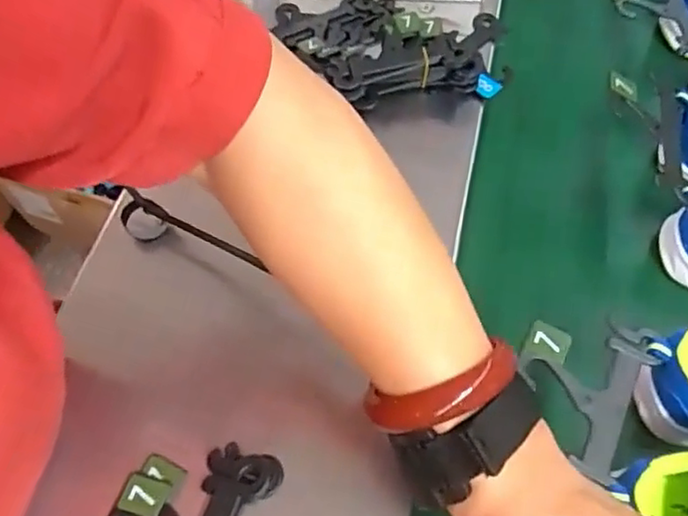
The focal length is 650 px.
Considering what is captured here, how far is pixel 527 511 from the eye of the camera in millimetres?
270

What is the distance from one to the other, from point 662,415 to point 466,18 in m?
0.373

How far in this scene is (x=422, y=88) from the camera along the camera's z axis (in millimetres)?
505

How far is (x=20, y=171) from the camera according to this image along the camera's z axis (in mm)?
271

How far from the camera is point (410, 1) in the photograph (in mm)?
562

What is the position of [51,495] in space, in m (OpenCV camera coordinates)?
(-0.163, 0.132, 0.395)

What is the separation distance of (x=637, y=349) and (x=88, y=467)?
323 millimetres

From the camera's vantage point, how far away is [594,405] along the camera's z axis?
334 millimetres

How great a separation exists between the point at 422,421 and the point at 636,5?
0.401 meters

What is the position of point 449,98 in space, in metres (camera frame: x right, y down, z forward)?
(0.086, -0.128, 0.506)

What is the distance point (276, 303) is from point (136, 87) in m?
0.256

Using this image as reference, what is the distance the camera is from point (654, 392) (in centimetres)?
36.7

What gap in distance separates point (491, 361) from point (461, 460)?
0.042 metres

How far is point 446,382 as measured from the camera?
27.0 cm

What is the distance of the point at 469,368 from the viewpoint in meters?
0.273

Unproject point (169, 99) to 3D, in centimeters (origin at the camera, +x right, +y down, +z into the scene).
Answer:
(-6.2, -5.8, 23.7)

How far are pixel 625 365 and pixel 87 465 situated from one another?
315 mm

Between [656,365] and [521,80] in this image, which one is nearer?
[656,365]

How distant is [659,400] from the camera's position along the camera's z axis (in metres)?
0.368
